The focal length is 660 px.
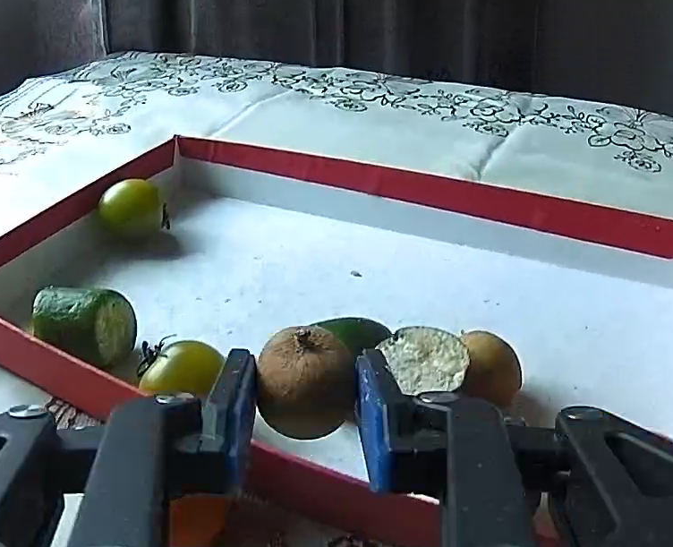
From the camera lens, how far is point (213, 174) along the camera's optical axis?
0.389 metres

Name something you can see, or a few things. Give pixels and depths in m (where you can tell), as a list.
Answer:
- shallow red box (455, 192): 0.335 m
- green tomato (182, 367): 0.219 m
- round brown fruit (307, 389)
- yellow-green fruit (130, 206): 0.329 m

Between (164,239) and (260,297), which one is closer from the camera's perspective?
(260,297)

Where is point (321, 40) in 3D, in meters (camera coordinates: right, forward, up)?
(-0.020, 0.922, 0.333)

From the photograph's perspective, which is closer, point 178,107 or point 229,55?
point 178,107

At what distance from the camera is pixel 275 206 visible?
37.7cm

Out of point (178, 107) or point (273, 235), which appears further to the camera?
point (178, 107)

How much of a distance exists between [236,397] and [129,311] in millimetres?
178

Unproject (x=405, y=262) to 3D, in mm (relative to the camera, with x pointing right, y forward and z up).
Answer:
(34, 328, 5)

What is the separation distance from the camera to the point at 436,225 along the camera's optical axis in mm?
342

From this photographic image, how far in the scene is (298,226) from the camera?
359 mm

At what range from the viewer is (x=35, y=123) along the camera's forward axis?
53.0 centimetres

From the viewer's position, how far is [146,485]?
0.239ft

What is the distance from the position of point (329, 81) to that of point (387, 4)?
43.2 centimetres

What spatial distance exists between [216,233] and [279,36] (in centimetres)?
60.5

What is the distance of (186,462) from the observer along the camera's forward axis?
88 mm

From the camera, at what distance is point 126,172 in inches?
14.06

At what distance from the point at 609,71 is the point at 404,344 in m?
1.082
